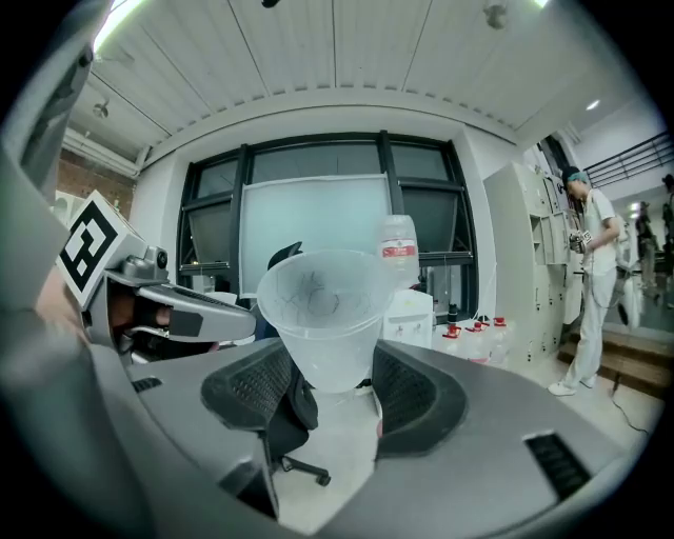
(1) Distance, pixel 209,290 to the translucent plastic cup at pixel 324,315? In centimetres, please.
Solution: 220 cm
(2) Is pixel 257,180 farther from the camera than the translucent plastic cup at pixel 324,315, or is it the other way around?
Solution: Pixel 257,180
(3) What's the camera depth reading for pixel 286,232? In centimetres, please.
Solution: 158 cm
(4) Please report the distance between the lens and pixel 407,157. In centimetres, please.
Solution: 167 cm
